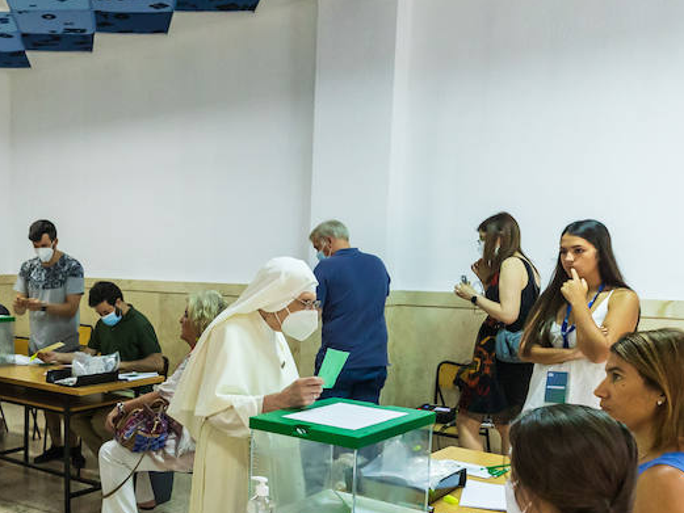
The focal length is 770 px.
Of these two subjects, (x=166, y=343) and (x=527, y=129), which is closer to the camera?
(x=527, y=129)

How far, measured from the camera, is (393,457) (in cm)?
236

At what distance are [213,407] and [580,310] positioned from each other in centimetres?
193

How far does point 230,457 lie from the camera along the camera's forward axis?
2.68 metres

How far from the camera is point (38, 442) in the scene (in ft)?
19.6

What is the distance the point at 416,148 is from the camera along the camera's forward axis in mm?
6209

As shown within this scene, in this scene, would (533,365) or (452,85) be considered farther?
(452,85)

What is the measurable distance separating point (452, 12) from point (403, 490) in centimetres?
442

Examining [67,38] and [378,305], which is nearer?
[378,305]

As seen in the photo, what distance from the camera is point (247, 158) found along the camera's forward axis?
703 centimetres

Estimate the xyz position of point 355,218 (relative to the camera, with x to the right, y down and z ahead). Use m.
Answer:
(0.04, -0.27, 6.15)

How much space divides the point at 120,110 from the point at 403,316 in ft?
12.0

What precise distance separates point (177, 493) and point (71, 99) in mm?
4713

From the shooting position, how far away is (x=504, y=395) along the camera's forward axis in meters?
4.99

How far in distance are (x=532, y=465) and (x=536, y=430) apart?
0.06m

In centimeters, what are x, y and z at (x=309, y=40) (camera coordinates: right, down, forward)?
(-35, -177, 680)

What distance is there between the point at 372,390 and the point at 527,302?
1038mm

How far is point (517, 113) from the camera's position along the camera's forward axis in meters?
5.89

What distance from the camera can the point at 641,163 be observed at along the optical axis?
218 inches

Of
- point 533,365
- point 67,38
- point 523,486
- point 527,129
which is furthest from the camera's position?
point 67,38

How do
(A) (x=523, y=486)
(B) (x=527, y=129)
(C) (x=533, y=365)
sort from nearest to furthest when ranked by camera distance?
(A) (x=523, y=486)
(C) (x=533, y=365)
(B) (x=527, y=129)

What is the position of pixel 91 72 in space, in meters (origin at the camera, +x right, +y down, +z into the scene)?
(-2.59, -1.91, 7.83)

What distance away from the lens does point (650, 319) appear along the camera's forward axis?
539 cm
